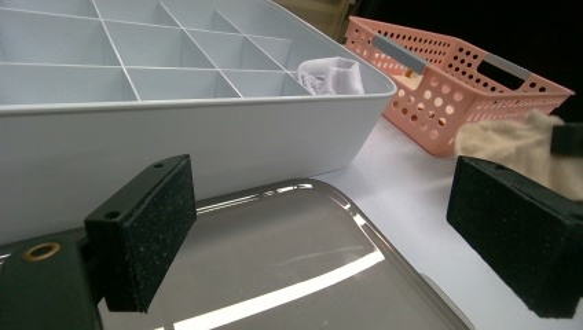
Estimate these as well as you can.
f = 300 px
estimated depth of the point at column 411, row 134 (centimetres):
35
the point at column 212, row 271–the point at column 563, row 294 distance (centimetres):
14
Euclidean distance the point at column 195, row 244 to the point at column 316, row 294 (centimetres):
7
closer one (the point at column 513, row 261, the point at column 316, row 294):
point at column 513, row 261
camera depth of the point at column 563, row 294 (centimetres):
7
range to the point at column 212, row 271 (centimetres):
15
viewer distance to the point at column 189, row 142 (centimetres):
15
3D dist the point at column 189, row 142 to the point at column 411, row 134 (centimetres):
28
